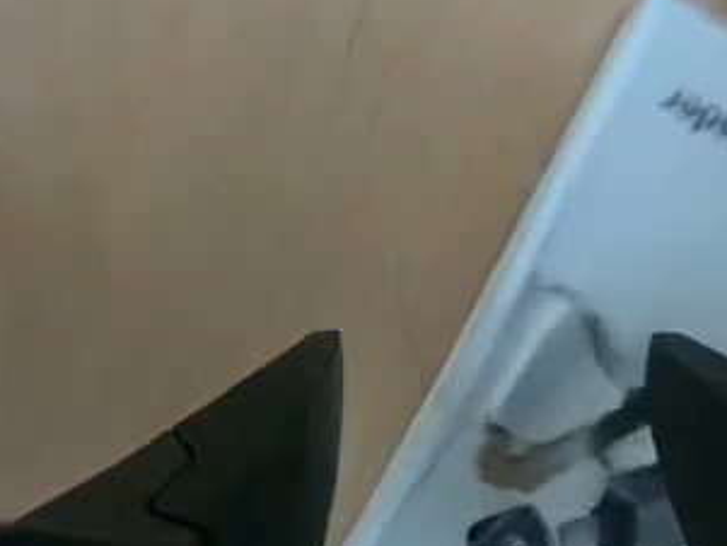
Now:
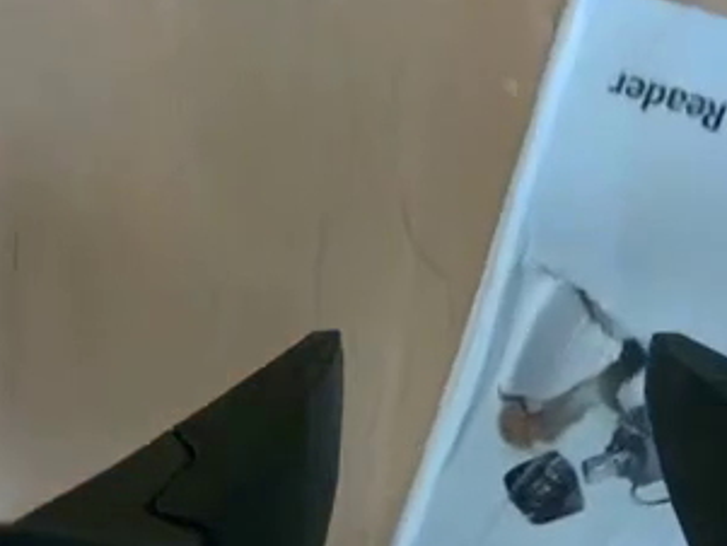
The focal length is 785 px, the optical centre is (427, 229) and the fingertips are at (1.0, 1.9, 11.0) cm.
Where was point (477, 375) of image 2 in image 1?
[463, 397]
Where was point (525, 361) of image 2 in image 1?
[518, 390]
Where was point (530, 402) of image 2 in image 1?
[514, 441]
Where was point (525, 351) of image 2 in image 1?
[521, 378]
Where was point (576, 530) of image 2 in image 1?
out of view
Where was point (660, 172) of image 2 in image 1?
[701, 205]
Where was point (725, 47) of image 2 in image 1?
out of view
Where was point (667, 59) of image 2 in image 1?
[725, 85]
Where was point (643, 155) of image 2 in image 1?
[686, 182]
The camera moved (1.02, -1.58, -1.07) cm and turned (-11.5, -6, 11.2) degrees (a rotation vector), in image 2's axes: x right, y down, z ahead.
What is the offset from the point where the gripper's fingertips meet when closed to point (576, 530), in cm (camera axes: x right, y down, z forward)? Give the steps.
Match in image 1: out of view, so can't triangulate
Estimated depth: about 17.3 cm
Right of the camera = (x - centre x) * depth / focal length = (576 - 427) * 17.3 / 785 = 3.3 cm
Down from the camera = (y - centre y) * depth / focal length = (530 - 229) * 17.3 / 785 = 6.6 cm
From the fingertips = (right, down, depth) - fingertips = (3.3, 6.6, 17.3) - (1.0, 1.9, 11.0) = (2.3, 4.7, 6.3) cm
Is that point where the fingertips would close? no
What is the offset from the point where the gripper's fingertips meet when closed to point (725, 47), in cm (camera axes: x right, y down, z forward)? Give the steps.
Match in image 1: out of view, so can't triangulate
Estimated depth: about 14.6 cm
Right of the camera = (x - centre x) * depth / focal length = (725 - 427) * 14.6 / 785 = 5.5 cm
Down from the camera = (y - centre y) * depth / focal length = (47 - 229) * 14.6 / 785 = -3.4 cm
From the fingertips = (right, down, depth) - fingertips = (5.5, -3.4, 14.6) - (1.0, 1.9, 11.0) = (4.5, -5.3, 3.6) cm
Is that point where the fingertips would close? no
